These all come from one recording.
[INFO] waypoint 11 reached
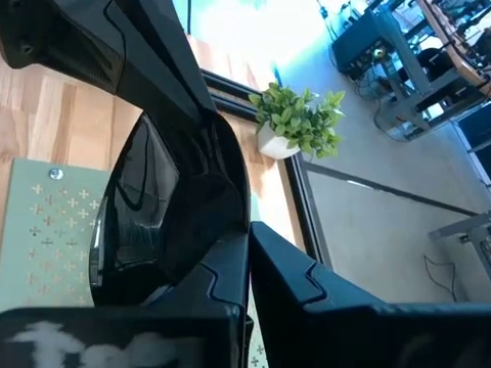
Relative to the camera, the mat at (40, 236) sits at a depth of 21.6 cm.
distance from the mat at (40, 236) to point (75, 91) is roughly 31.5 cm
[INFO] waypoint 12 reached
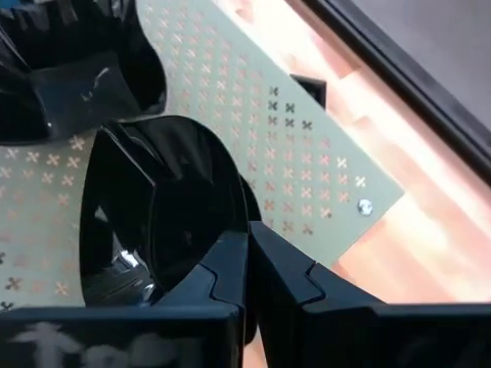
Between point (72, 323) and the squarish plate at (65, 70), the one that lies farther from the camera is the squarish plate at (65, 70).
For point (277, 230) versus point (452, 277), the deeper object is point (452, 277).
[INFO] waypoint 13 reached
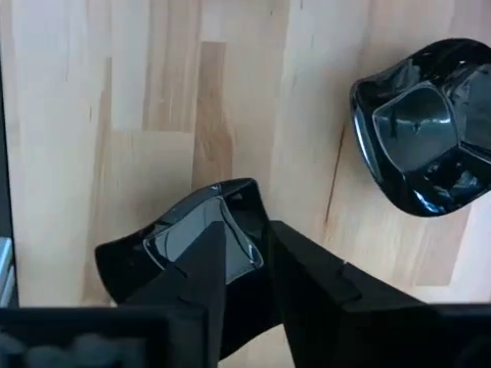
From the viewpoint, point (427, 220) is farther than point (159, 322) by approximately 18.0 cm.
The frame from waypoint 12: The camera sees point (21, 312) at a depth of 3.3 cm.
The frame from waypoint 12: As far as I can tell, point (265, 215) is 18.9 cm from the camera.
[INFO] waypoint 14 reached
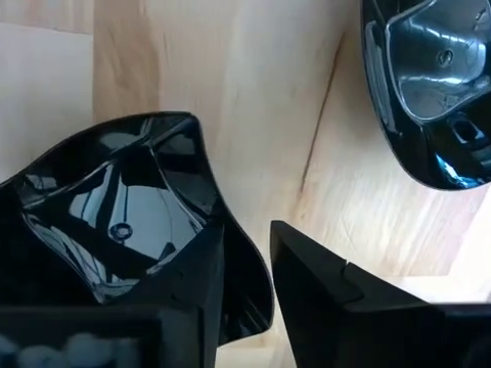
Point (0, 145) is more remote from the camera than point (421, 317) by 6.3 cm.
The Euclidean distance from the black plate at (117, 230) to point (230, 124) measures 5.4 cm.
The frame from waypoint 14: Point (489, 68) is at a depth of 12.4 cm.
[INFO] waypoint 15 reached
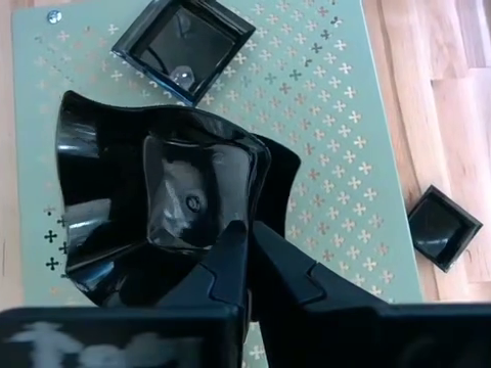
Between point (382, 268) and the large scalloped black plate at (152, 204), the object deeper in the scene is point (382, 268).
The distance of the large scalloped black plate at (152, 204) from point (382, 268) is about 14.1 cm.
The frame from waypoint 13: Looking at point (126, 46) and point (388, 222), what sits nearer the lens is point (126, 46).
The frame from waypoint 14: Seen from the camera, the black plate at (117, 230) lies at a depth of 9.4 cm.
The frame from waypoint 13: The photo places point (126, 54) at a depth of 16.1 cm.
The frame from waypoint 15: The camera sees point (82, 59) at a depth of 20.6 cm.
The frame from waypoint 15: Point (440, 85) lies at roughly 37.7 cm from the camera.
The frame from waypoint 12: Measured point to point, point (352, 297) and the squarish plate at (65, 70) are 20.8 cm apart.
